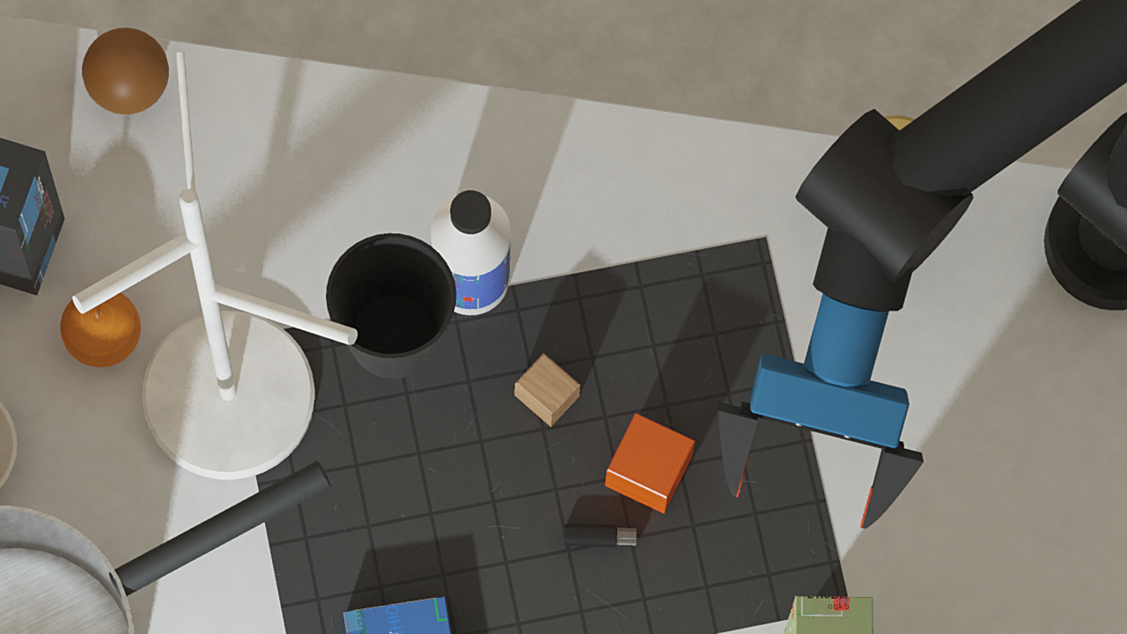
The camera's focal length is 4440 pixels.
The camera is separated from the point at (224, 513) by 3.22m.
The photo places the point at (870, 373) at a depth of 2.99m.
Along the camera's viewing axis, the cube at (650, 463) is 3.31m out.
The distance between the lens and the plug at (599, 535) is 3.33m.
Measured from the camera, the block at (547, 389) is 3.34m away.
